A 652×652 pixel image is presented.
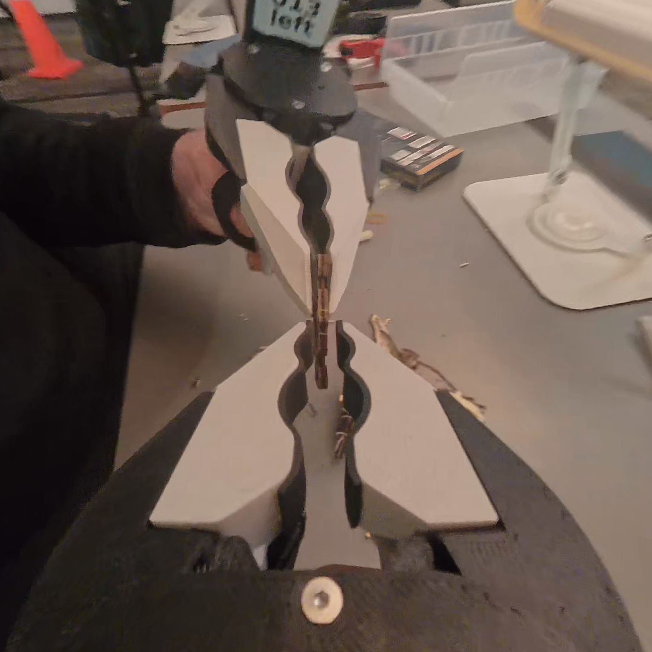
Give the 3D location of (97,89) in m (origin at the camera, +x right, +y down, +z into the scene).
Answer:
(-1.651, -1.684, 2.719)

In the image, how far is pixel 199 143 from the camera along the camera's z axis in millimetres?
236

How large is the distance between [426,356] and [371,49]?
0.72 metres

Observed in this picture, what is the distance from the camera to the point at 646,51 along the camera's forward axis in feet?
0.86

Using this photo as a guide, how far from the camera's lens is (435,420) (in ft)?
0.27

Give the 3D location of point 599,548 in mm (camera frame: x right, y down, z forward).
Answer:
(168, 137, 203)

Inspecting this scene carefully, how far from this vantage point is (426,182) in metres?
0.46

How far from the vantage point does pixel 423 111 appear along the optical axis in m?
0.59

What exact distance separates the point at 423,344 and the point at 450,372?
0.115ft

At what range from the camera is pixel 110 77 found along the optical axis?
9.351ft

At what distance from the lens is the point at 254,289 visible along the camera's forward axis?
0.36 meters

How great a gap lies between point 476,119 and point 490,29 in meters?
0.24

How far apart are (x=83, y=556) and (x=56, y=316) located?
9.51 inches

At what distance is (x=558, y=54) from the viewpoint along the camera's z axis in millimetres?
521

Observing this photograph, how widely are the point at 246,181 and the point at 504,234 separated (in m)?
0.34

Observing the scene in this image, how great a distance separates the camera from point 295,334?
0.12 m

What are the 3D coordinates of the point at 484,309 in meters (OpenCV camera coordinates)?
(0.151, -0.013, 0.335)

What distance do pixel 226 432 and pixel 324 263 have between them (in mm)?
91
